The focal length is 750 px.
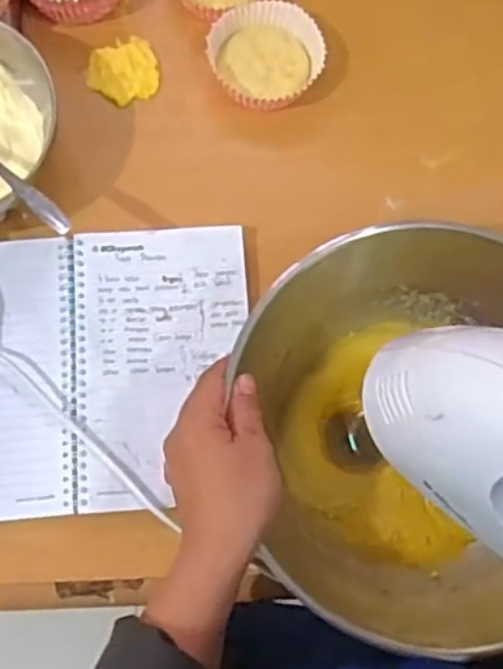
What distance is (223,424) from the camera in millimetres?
440

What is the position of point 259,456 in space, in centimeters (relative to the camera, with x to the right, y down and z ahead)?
(0.5, 7.0, 43.3)

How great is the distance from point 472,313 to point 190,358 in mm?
209

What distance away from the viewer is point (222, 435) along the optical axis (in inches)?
17.11

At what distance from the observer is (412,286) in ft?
1.84

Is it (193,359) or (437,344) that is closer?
(437,344)

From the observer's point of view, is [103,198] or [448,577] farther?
[103,198]

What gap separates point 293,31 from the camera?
0.62 meters

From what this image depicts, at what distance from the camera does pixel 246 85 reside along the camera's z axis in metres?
0.62

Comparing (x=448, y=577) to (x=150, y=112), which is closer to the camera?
(x=448, y=577)

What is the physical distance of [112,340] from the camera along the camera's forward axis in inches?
22.05

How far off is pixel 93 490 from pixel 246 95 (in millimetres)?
339

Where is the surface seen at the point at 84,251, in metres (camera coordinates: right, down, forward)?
(-0.129, -0.064, 0.576)

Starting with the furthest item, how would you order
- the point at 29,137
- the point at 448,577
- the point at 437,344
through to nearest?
the point at 29,137
the point at 448,577
the point at 437,344

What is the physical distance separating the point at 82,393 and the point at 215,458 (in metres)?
0.16

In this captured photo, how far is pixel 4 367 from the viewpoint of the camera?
55.1 cm

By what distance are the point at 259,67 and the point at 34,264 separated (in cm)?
24.7

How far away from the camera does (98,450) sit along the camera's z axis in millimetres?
537

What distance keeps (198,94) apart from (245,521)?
14.73 inches

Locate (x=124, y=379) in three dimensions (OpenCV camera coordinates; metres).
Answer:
(-0.094, 0.033, 0.554)

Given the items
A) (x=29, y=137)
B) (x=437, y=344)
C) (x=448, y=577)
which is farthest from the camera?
(x=29, y=137)

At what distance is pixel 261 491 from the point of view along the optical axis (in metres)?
0.43

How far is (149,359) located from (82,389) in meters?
0.05
